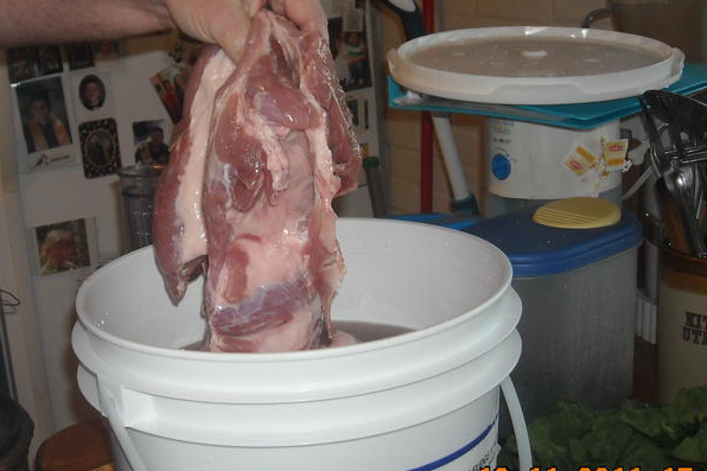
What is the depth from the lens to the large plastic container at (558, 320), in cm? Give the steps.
Edges: (533, 202), (533, 417)
Real span parallel to the image plane ≈ 22.7 cm
Apparent span = 417 − 202 = 215 px
Focal length ≈ 1080 px
Distance from the camera = focal length × real span ÷ apparent span = 1080 × 22.7 ÷ 215 = 114.0 cm
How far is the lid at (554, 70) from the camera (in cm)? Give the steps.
Edges: (388, 65), (684, 65)
Real span parallel to the image plane ≈ 33.7 cm
Apparent span = 684 − 388 = 296 px
Distance from the camera = focal length × real span ÷ apparent span = 1080 × 33.7 ÷ 296 = 123.0 cm
